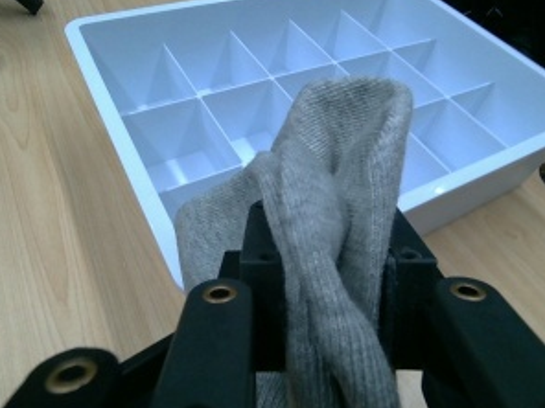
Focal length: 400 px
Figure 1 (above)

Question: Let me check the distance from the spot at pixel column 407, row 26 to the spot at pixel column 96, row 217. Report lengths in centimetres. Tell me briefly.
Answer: Roughly 32.6 centimeters.

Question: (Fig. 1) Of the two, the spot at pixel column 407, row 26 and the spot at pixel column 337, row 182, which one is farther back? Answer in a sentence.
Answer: It would be the spot at pixel column 407, row 26.

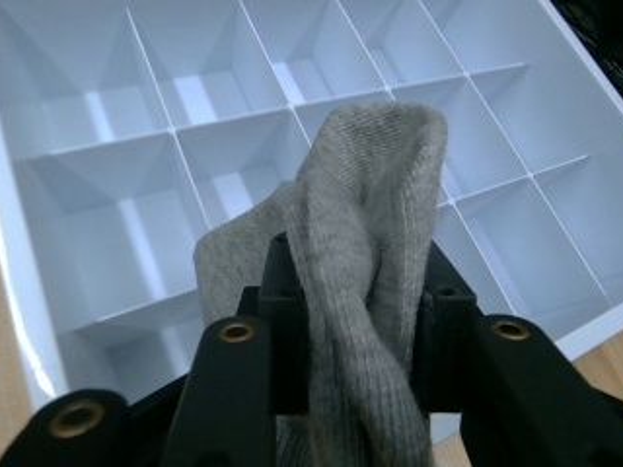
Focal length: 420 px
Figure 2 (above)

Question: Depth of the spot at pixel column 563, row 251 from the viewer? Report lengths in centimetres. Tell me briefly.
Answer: Somewhere near 22.6 centimeters.

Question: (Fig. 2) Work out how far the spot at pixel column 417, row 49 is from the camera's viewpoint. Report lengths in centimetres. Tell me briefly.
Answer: 28.1 centimeters or so.

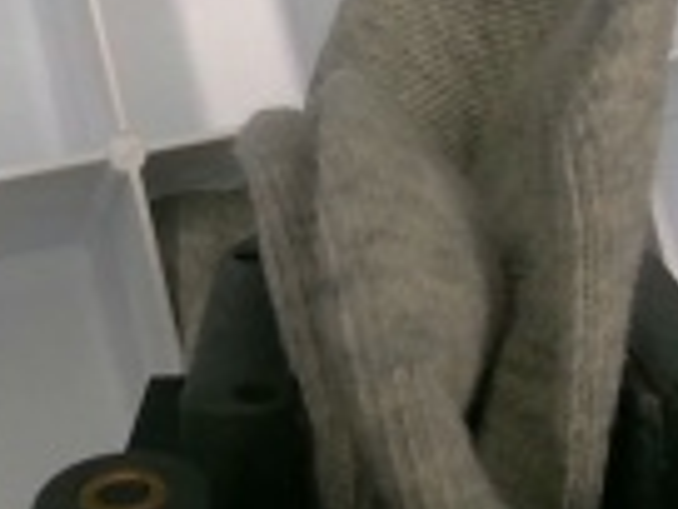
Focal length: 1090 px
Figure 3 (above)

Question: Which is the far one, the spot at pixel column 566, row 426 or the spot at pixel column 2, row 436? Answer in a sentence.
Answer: The spot at pixel column 2, row 436 is the more distant one.

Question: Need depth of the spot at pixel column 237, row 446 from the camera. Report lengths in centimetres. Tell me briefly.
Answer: Around 7.5 centimeters.

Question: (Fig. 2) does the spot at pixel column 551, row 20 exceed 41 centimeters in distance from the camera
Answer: No

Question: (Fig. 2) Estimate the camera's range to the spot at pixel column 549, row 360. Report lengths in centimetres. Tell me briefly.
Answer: Roughly 6.1 centimeters from the viewpoint.

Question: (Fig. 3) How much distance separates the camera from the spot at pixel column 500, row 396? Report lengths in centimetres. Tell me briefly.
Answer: Roughly 8.0 centimeters from the viewpoint.

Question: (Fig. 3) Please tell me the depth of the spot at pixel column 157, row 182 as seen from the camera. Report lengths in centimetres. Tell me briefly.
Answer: Around 10.6 centimeters.

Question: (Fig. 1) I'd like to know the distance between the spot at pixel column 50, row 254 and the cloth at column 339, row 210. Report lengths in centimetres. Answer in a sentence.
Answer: It's about 23.7 centimeters.

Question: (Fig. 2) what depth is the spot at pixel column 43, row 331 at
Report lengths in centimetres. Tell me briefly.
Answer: Maybe 12.2 centimeters.

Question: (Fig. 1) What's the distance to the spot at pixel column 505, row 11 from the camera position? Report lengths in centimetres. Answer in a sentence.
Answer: That's 161.6 centimeters.

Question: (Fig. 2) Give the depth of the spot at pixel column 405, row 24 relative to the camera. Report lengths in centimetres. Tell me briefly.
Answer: Approximately 28.2 centimeters.

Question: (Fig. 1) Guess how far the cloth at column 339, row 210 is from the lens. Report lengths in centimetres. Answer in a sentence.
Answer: I'd say 8.6 centimeters.

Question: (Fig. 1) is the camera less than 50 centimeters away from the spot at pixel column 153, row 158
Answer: Yes

